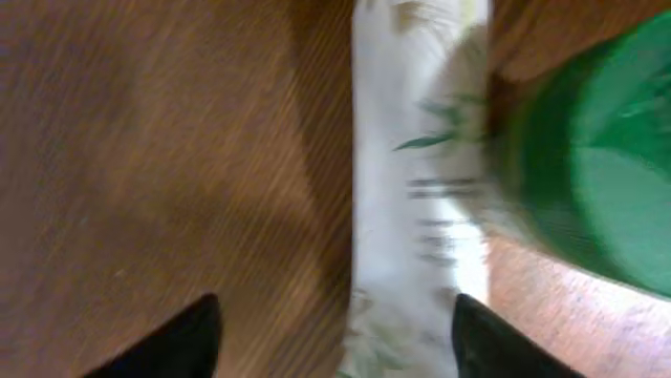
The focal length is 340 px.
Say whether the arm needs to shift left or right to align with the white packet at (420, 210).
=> right
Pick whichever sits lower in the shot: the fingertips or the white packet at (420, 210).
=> the fingertips
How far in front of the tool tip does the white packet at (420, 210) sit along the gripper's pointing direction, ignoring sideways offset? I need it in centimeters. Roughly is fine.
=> about 3 cm
